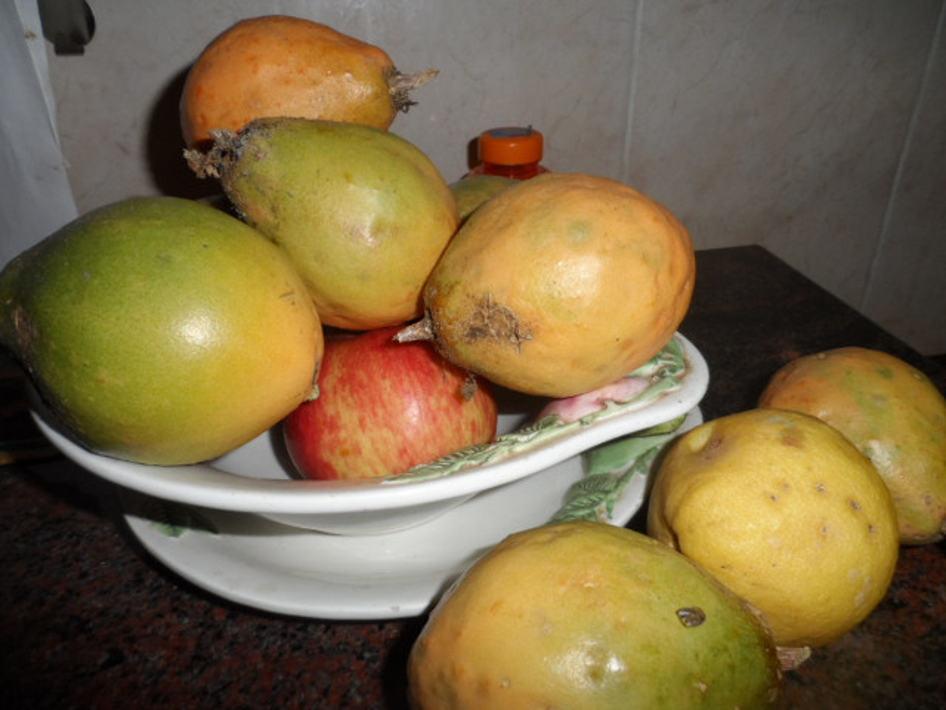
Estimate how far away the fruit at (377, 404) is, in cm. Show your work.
Opposite edges: (285, 418), (498, 418)
Physical span ≈ 7.7 cm
Span in the image = 498 − 285 = 213 px
Focal length ≈ 660 px
Depth = focal length × physical span / span in the image = 660 × 7.7 / 213 = 23.9 cm
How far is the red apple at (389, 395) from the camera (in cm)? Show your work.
Opposite edges: (282, 423), (497, 422)
Physical span ≈ 7.7 cm
Span in the image = √((497 − 282)² + (423 − 422)²) = 215 px
Depth = focal length × physical span / span in the image = 660 × 7.7 / 215 = 23.6 cm
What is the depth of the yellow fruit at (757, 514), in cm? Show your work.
Opposite edges: (686, 433), (880, 602)
Physical span ≈ 8.3 cm
Span in the image = √((880 − 686)² + (602 − 433)²) = 257 px
Depth = focal length × physical span / span in the image = 660 × 8.3 / 257 = 21.3 cm
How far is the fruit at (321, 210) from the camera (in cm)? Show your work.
Opposite edges: (248, 123), (415, 317)
Physical span ≈ 10.7 cm
Span in the image = √((415 − 248)² + (317 − 123)²) = 256 px
Depth = focal length × physical span / span in the image = 660 × 10.7 / 256 = 27.6 cm
